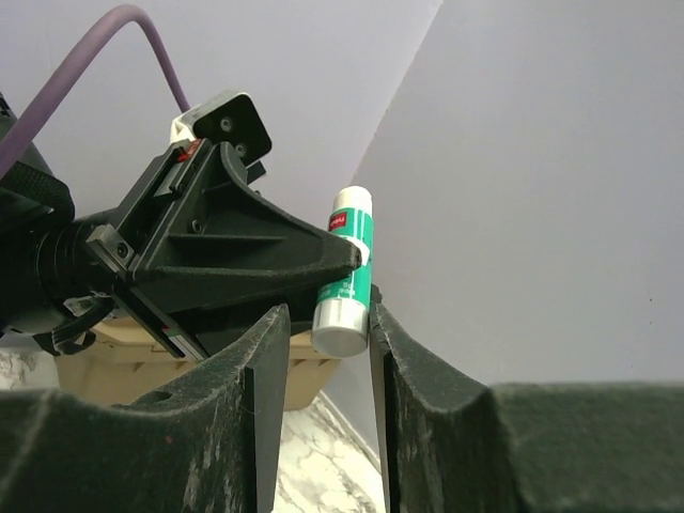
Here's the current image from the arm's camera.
(1) How much distance separates the camera from the spot at (439, 211)? Give it in millimeters. No need to be exact. Answer in a sentence.
Solution: The picture puts the spot at (439, 211) at a depth of 764 mm.
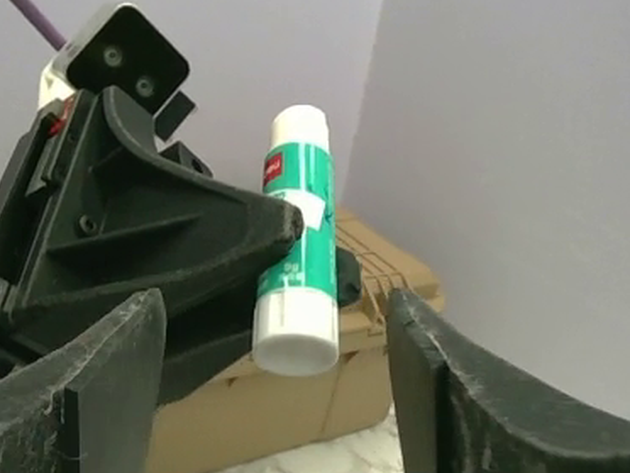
(2) How much distance separates the camera from the spot at (429, 143)? Give it in millimeters. No need to be exact. Answer in a sentence.
Solution: The picture puts the spot at (429, 143) at a depth of 839 mm.
